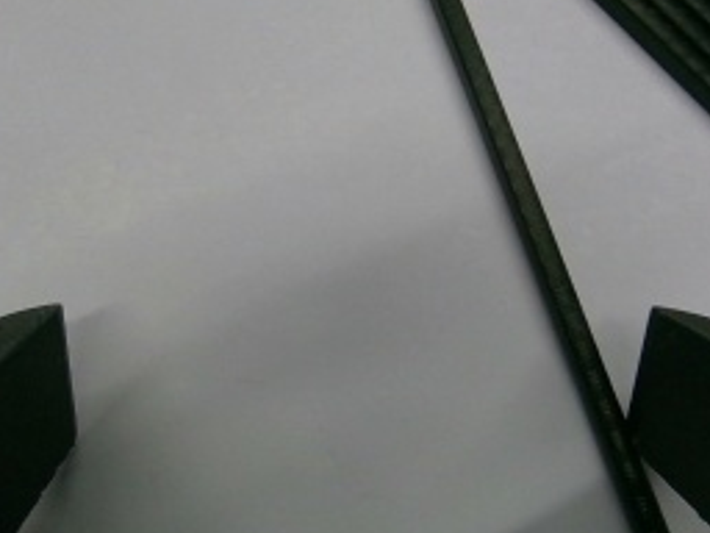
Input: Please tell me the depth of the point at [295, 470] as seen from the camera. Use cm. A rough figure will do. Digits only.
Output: 10
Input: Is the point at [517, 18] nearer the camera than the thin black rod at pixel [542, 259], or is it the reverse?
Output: thin black rod at pixel [542, 259]
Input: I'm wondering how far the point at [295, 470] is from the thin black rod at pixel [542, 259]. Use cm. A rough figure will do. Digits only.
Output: 6
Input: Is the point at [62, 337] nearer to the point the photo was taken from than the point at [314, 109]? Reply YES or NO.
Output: YES
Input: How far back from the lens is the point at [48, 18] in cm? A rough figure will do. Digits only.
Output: 13
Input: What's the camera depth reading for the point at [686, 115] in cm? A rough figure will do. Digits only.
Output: 13
